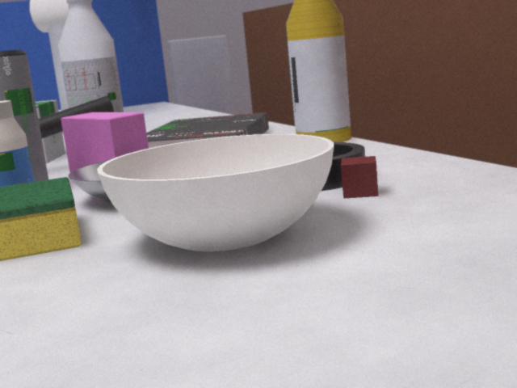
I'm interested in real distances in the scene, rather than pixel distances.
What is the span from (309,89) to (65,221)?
374 mm

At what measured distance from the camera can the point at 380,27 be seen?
1.089 meters

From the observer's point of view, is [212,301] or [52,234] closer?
[212,301]

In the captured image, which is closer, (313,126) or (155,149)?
(155,149)

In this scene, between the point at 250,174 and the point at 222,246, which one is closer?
the point at 250,174

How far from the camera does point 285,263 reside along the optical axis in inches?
14.79

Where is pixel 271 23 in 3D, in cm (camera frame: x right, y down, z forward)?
(2.7, -37.3, 147.7)

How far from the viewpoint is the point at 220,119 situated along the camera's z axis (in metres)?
0.899

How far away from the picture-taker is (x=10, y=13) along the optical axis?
1.406 metres

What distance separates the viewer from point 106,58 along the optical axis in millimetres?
800

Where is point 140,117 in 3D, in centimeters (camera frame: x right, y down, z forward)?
(-11.5, -7.4, 66.0)

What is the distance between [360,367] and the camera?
253 mm

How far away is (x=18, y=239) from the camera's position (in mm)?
435

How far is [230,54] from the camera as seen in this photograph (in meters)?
4.007

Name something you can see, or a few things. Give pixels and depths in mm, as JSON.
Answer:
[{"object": "bowl", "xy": [219, 199], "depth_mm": 363}]

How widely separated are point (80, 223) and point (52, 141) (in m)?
0.363

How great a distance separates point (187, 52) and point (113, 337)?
183.8cm

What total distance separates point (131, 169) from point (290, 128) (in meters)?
0.474
